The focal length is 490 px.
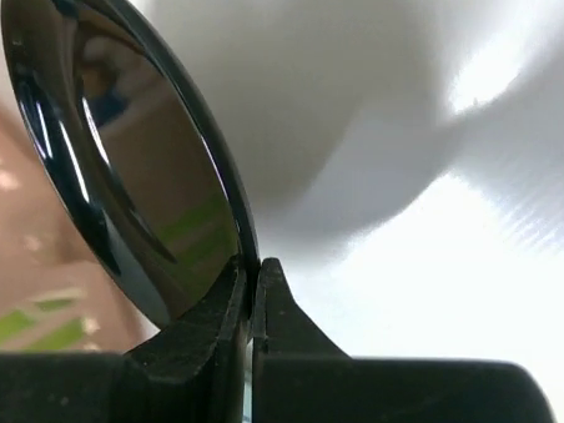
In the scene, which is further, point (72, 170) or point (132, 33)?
point (72, 170)

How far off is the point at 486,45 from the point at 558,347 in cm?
10.8

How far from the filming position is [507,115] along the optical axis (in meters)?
0.16

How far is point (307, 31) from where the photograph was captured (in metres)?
0.19

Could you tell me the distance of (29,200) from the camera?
0.31 metres

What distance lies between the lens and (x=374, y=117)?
184 mm

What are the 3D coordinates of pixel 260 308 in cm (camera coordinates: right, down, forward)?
(-0.4, 2.0, 10.1)

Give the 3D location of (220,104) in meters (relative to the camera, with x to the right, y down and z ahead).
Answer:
(-0.029, -0.050, 0.228)

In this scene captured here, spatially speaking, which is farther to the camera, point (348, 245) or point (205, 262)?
point (348, 245)

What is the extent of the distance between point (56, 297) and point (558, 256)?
0.870 ft

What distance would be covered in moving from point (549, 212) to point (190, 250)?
0.417 feet

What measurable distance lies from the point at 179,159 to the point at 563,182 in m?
0.13

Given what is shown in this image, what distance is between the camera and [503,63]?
0.15 meters

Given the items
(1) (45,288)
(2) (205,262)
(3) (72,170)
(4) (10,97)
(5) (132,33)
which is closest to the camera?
(5) (132,33)

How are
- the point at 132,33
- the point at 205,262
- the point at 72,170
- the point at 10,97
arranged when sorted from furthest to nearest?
the point at 10,97 > the point at 72,170 > the point at 205,262 > the point at 132,33

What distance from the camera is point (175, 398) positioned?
0.04 m

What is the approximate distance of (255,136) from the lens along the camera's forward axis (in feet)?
0.73

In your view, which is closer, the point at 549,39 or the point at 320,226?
the point at 549,39

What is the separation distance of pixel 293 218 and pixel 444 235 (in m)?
0.07

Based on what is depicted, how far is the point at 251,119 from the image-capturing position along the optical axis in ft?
0.72

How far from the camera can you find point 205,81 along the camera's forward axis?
8.98 inches

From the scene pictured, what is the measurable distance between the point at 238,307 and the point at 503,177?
10.8cm

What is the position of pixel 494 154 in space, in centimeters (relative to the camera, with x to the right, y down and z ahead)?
(7.1, -1.9, 16.3)
